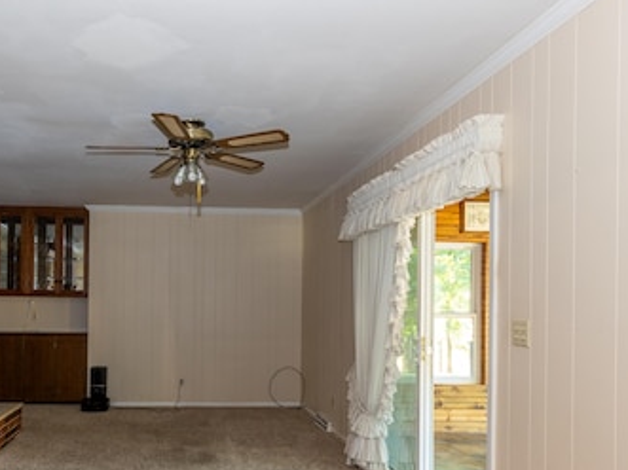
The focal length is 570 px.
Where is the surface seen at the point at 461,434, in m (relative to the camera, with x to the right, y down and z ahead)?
(1.43, 2.01, 5.90)

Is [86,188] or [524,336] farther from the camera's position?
[86,188]

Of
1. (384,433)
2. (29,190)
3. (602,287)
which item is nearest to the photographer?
(602,287)

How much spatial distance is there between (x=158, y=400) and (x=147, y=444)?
1.89 metres

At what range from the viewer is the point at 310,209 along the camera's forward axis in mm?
6858

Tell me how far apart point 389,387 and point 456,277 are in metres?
2.60

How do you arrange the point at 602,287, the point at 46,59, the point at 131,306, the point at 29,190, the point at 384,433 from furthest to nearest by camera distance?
1. the point at 131,306
2. the point at 29,190
3. the point at 384,433
4. the point at 46,59
5. the point at 602,287

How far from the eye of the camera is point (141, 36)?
8.25 feet

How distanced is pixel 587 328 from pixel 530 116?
96 centimetres

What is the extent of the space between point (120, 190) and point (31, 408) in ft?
9.08

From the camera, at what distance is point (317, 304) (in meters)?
6.38

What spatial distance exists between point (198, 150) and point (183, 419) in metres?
3.64

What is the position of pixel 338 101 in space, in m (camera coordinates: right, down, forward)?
(0.11, -0.75, 3.48)

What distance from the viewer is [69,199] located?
6214mm

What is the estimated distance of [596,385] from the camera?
7.35ft

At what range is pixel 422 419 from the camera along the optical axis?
147 inches

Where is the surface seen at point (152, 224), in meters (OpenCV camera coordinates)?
(-1.99, -0.13, 6.82)

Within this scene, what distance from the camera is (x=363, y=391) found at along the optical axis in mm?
4345

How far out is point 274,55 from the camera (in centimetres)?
280

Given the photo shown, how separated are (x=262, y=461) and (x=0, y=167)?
3.37 meters

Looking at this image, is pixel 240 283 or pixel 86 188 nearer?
pixel 86 188

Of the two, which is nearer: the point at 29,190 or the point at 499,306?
the point at 499,306

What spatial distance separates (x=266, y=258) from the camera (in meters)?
7.13
